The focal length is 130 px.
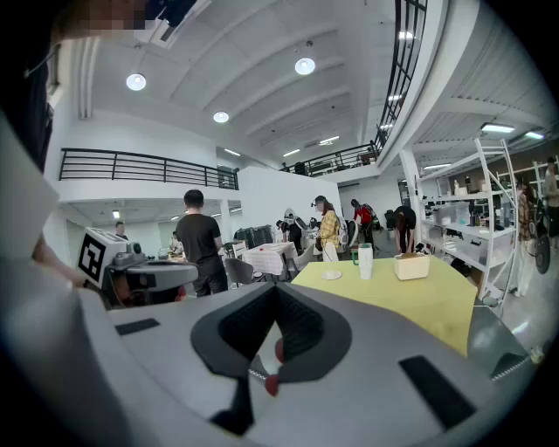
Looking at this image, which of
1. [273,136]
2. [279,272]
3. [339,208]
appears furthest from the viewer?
[273,136]

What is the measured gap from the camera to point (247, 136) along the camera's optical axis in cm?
675.6

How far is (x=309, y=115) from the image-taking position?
563.8cm

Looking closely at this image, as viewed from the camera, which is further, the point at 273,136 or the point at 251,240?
the point at 273,136

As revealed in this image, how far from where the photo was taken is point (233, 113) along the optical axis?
490.2cm

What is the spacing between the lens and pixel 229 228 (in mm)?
5166

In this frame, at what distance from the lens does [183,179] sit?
390.2 centimetres

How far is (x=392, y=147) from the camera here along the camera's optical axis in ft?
8.44

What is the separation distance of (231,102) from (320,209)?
579.0cm

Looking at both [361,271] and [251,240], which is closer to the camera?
[361,271]

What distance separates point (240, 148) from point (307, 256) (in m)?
6.60

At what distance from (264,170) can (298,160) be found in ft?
16.99

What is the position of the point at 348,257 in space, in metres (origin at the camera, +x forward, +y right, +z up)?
(3.056, 1.824, -0.989)

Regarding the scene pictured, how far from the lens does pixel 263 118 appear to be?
5.60 m

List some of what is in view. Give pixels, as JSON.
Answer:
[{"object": "cloth", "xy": [410, 298]}]

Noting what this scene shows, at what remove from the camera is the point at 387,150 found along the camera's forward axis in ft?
9.32

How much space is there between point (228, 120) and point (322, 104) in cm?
460.4

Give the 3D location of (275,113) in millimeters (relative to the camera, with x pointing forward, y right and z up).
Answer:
(5389, -102, 5081)
